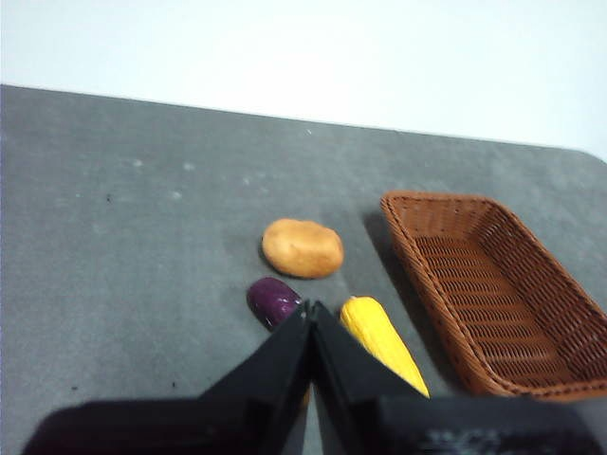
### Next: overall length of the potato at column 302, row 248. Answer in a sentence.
Lengthwise, the potato at column 302, row 248 comes in at around 9 cm.

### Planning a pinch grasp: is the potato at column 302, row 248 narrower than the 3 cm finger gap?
No

